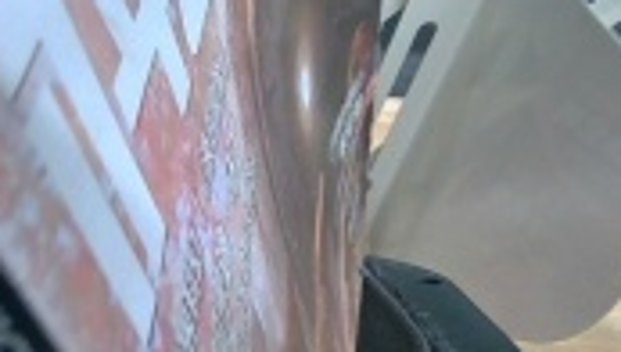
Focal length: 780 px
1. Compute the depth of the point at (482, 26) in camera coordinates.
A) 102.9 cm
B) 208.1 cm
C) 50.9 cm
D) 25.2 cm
D
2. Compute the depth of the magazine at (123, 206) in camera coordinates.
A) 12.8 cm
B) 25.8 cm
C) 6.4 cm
C
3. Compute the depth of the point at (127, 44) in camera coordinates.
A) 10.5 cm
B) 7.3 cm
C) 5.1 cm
B
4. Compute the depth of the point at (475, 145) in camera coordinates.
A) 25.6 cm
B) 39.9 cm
A
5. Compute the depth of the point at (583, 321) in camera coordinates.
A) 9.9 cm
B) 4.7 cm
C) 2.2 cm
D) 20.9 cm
D
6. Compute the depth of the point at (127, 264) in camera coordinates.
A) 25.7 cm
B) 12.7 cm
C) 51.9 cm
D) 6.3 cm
D
